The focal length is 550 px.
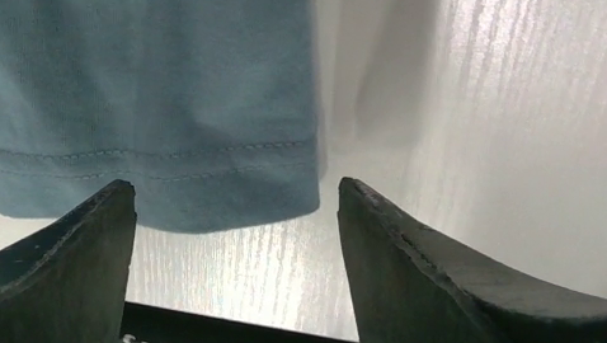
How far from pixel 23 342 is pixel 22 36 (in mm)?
103

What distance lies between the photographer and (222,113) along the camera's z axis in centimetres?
15.1

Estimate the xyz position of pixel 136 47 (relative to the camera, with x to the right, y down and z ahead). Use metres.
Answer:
(-0.046, -0.034, 0.144)

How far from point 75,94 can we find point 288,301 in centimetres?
10.3

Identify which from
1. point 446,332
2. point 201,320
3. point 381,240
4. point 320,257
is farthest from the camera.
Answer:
point 201,320

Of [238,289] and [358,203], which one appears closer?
[358,203]

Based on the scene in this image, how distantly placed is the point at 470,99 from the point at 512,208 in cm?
3.8

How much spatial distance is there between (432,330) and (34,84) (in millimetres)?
124

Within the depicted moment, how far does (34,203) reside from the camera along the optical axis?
16.6 cm

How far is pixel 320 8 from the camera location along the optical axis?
0.14m

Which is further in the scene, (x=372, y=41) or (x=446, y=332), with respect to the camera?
(x=372, y=41)

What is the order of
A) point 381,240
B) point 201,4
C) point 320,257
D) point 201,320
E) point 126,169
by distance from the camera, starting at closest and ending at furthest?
point 381,240
point 201,4
point 126,169
point 320,257
point 201,320

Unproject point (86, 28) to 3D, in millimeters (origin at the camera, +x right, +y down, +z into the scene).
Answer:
(-60, -39, 142)

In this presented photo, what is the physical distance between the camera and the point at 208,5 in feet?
0.45

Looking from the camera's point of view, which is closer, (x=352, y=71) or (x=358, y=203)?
(x=358, y=203)

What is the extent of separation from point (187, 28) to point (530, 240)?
11.9 cm

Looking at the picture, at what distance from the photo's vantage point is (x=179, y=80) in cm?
14.6

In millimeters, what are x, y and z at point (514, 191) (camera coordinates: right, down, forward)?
(60, 5, 166)

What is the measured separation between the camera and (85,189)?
6.39 inches

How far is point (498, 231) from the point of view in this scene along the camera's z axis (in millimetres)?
174

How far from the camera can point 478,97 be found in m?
0.15

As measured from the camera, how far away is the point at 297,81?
0.15 meters

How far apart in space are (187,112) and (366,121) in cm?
5.1
